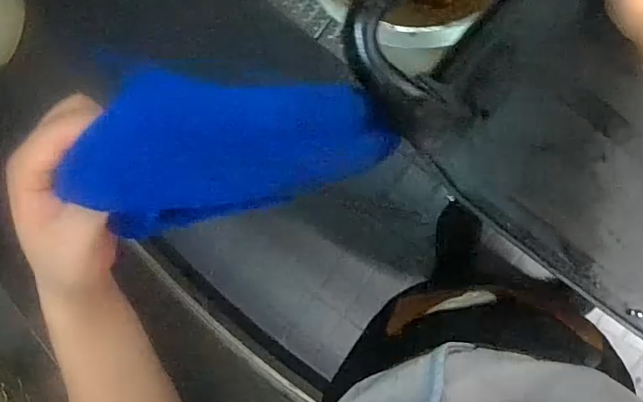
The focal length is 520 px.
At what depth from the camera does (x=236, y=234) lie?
148.4cm

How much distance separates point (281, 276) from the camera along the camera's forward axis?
1.51 m

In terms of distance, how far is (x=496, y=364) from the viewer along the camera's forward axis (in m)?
0.35

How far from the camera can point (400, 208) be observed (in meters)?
1.40

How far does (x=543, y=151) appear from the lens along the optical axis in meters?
0.53

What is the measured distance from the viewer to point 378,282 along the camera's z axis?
146.6cm

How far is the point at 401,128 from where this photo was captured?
56.6cm

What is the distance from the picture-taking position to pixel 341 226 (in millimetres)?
1388
